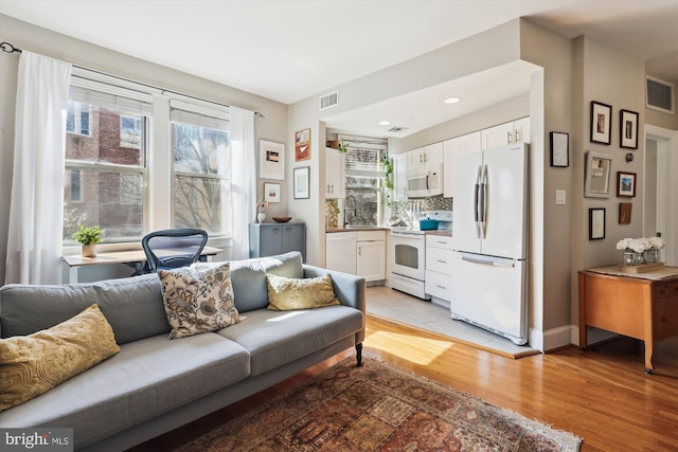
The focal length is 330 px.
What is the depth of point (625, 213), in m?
3.16
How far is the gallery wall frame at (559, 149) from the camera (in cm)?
282.0
